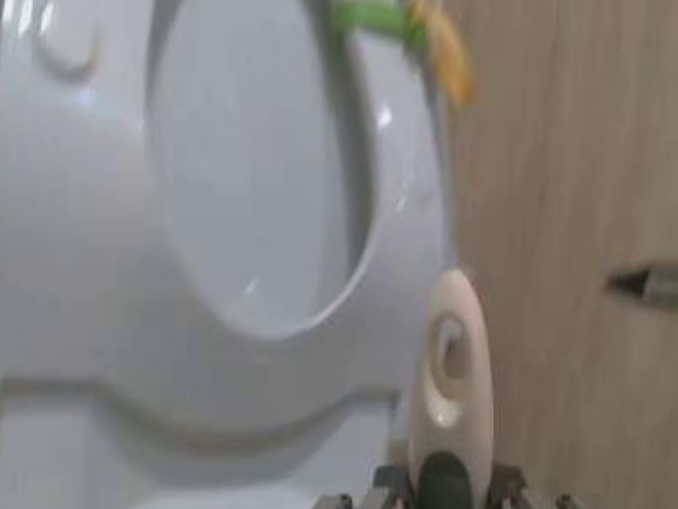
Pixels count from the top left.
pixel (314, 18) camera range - 56.3 centimetres
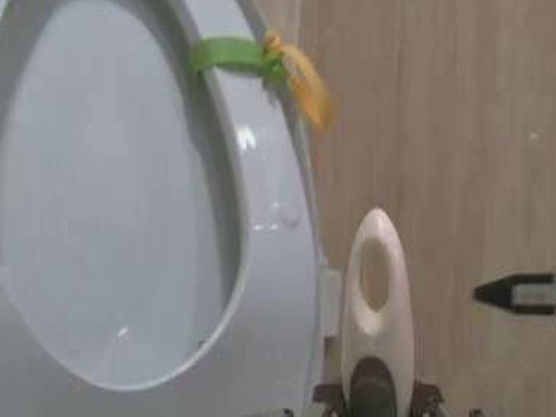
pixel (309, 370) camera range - 49.7 centimetres
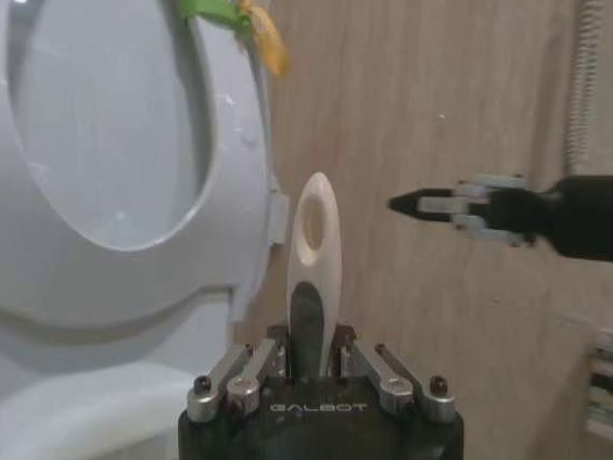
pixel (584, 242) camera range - 26.3 centimetres
